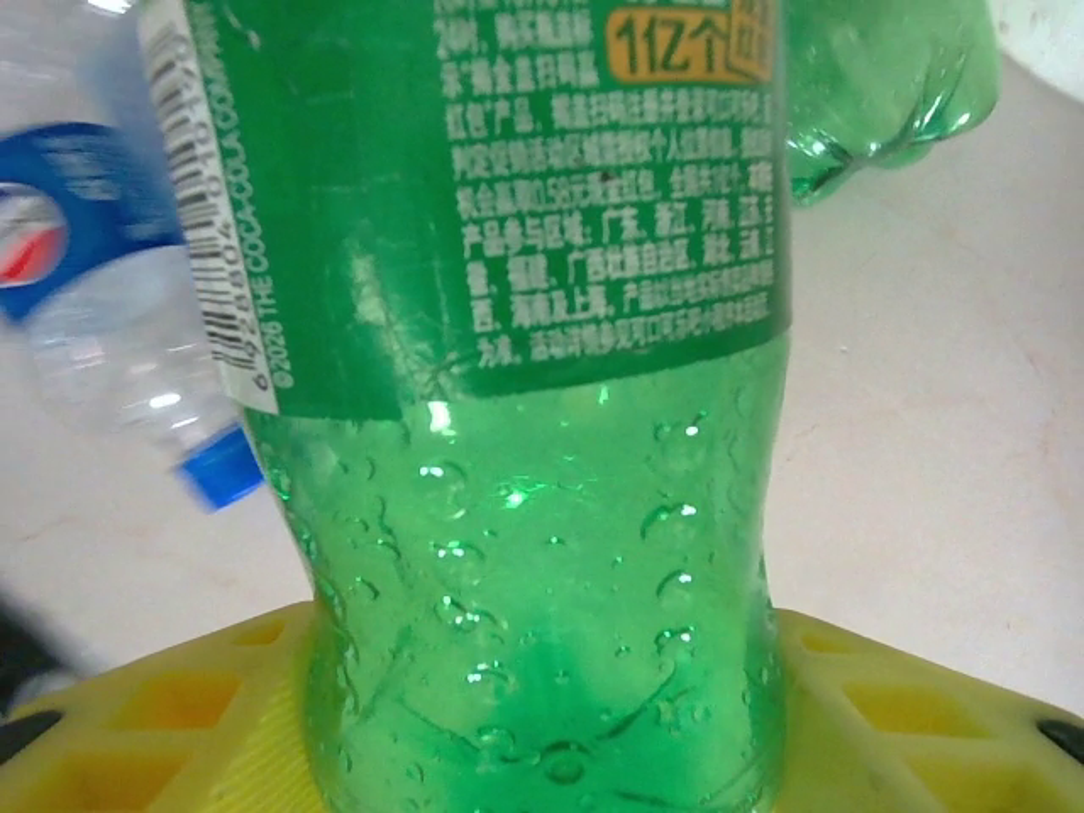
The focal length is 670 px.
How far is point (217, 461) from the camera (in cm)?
20.0
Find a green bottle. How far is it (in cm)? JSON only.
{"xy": [486, 224], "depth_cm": 5.2}
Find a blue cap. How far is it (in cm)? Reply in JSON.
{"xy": [224, 473], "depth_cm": 20.1}
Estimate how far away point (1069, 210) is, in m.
0.187
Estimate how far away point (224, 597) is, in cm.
23.6
